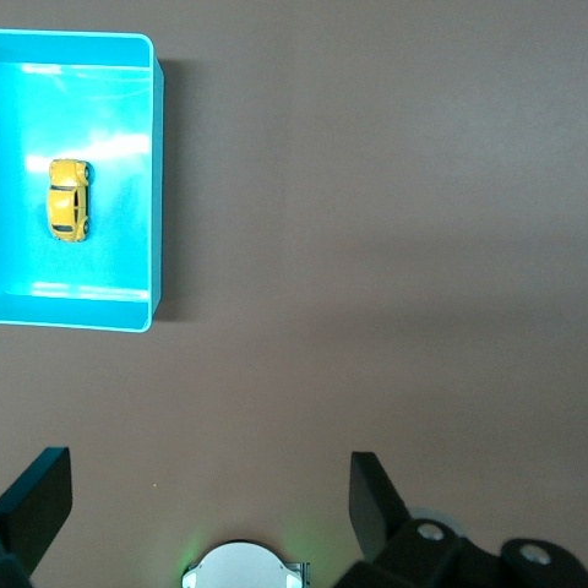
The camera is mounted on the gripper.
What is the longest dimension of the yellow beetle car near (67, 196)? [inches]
About 4.1 in
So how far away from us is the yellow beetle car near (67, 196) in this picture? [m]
About 0.589 m
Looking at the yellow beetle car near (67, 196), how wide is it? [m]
About 0.047 m
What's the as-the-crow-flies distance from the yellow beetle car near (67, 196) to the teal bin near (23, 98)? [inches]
About 5.5 in
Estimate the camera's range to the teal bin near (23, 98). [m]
About 0.595 m
